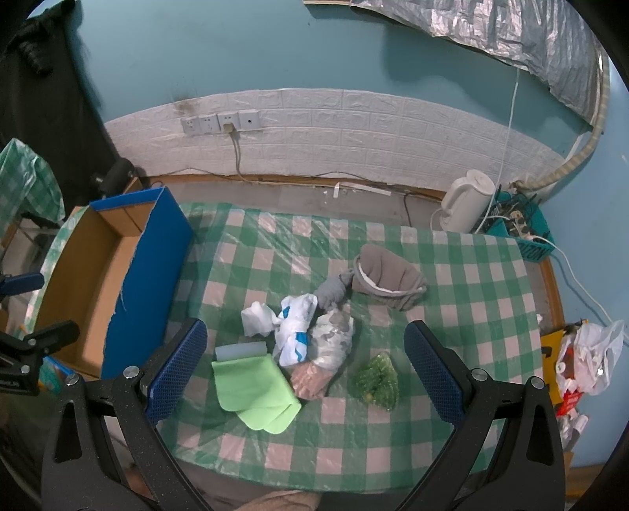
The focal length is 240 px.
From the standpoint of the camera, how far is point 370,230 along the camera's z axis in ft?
1.252

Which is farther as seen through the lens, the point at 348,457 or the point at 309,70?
the point at 309,70

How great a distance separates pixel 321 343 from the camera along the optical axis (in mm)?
276

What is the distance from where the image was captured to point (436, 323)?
0.319 m

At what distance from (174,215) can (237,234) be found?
4.37 inches

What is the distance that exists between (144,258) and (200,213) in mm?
175

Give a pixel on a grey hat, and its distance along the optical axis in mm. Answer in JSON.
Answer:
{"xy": [387, 275], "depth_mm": 311}

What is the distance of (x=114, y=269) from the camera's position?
37.9 centimetres

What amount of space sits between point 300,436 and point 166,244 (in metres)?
0.328

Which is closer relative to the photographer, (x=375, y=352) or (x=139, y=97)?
(x=375, y=352)

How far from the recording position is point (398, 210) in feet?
2.963

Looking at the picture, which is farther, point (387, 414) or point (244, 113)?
point (244, 113)

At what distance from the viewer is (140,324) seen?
0.838 feet

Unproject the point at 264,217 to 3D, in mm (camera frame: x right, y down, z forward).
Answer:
(-66, -62, 400)

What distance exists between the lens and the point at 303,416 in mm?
257

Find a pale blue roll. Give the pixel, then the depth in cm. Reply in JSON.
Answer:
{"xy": [241, 349], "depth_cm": 29.1}

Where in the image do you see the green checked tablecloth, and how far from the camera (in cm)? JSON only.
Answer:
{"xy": [451, 275], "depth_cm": 35.3}

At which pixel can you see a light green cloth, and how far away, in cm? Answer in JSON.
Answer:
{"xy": [253, 386], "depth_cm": 27.2}

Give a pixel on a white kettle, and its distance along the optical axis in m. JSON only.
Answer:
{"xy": [467, 206], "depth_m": 0.693}

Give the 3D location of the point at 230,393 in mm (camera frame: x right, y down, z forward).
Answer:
(-94, 178, 264)

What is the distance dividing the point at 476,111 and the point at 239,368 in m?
0.951

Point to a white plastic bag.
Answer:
[593,358]

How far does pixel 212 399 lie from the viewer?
257 mm
